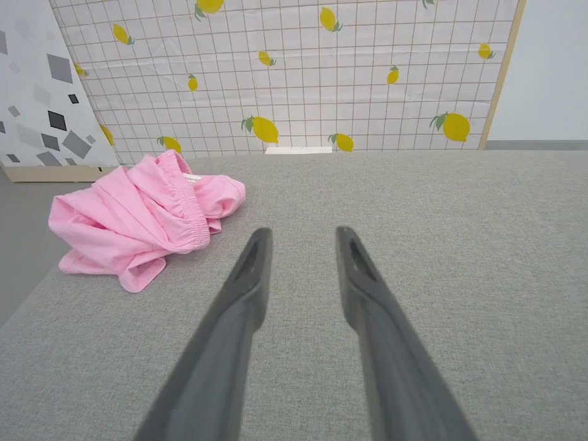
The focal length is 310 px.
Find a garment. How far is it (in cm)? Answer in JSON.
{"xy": [141, 217], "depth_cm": 29.8}
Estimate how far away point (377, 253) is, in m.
0.295
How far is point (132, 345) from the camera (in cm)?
25.0
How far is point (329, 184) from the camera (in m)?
0.404
